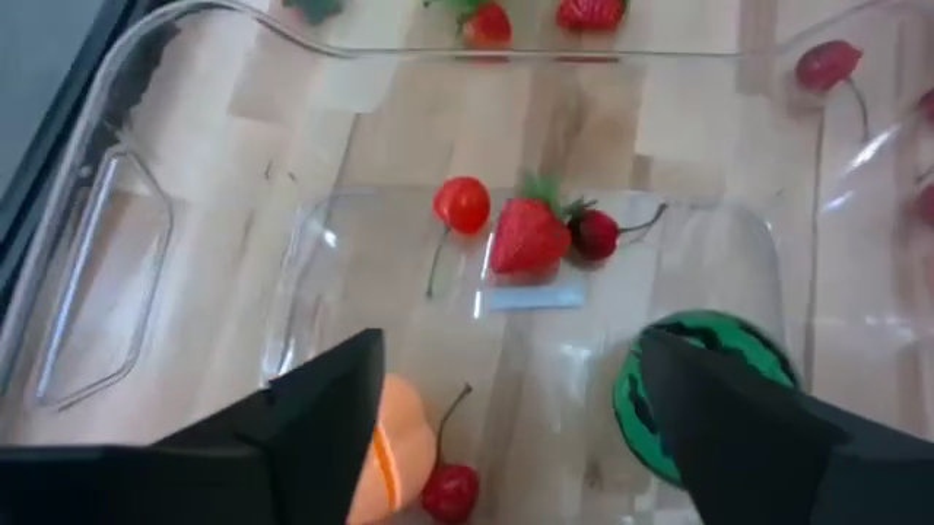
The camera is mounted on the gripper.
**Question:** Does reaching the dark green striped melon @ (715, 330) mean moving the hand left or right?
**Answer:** right

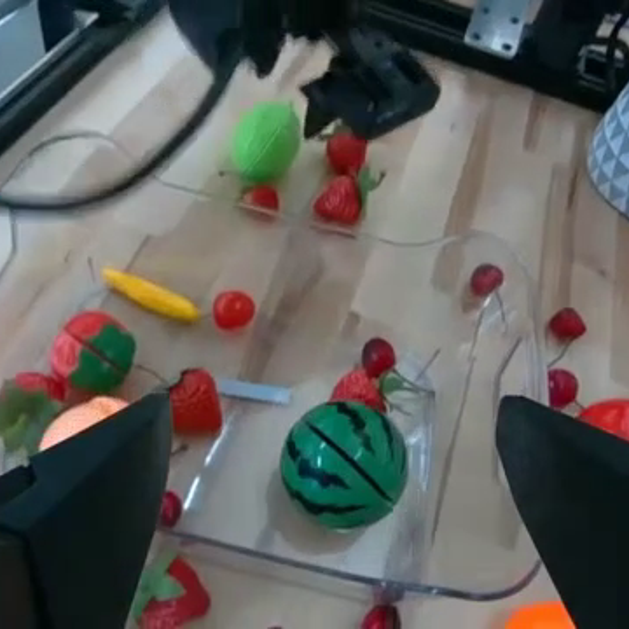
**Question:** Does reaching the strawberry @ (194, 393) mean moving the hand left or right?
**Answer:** left

